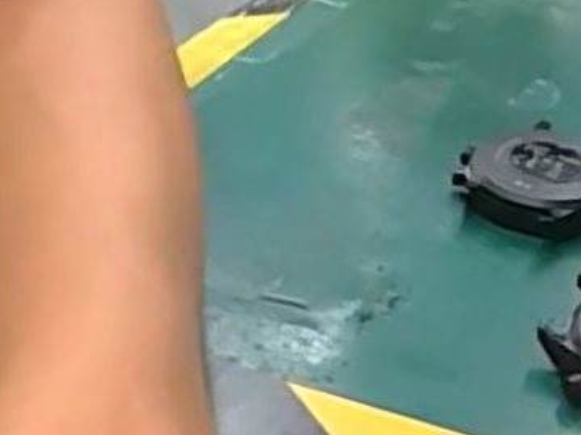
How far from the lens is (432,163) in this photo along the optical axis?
337 millimetres

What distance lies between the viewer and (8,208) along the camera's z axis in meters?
0.212

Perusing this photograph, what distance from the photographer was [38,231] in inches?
7.86

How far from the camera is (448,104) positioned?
36.4 centimetres

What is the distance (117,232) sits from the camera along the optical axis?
199 mm

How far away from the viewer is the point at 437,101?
0.365 m

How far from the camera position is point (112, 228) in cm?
19.9

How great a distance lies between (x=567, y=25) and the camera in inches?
17.37
